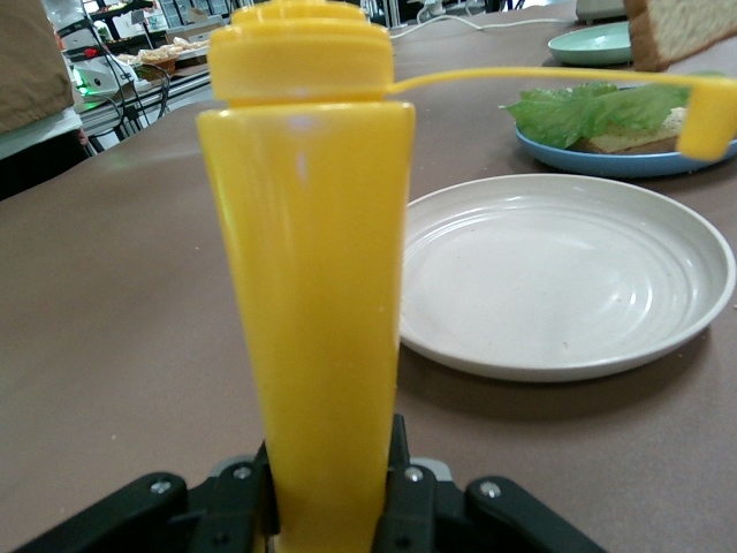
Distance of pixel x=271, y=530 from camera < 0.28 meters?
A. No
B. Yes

B

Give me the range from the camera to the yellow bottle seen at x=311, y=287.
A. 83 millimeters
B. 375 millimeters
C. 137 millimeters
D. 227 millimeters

A

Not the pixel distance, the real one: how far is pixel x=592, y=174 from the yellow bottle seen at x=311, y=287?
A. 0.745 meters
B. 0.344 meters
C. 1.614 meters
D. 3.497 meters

B

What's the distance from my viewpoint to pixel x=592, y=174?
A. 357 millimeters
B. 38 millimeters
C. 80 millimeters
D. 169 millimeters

A

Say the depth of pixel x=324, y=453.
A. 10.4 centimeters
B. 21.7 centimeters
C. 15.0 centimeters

A

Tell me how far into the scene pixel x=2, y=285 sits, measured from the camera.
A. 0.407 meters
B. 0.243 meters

A

